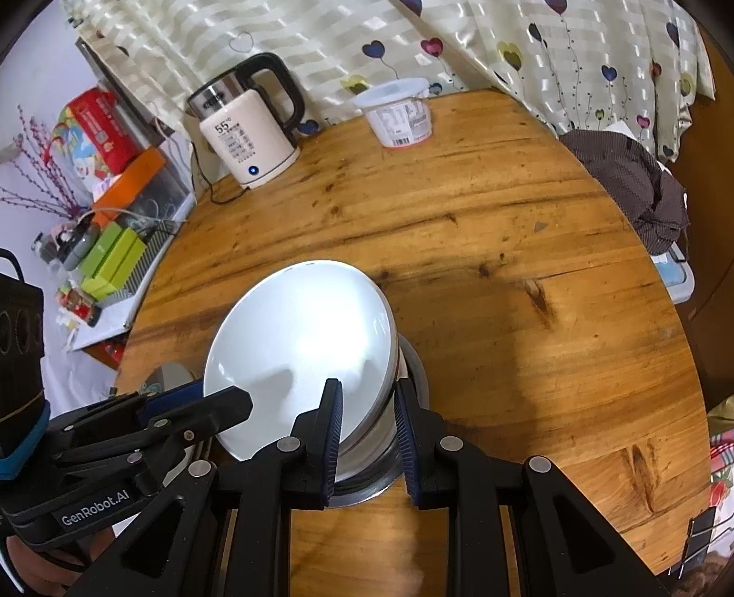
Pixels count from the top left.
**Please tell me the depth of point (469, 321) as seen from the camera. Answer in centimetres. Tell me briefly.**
Roughly 21 cm from the viewpoint.

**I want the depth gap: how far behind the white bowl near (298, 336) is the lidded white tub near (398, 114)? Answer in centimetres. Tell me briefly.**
About 17 cm further away.

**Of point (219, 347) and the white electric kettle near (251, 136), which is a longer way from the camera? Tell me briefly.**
I'd go with the white electric kettle near (251, 136).

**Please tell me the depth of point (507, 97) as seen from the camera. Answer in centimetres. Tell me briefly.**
Maybe 42 cm.

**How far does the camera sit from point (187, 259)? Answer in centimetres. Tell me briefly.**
I'd estimate 47 cm.

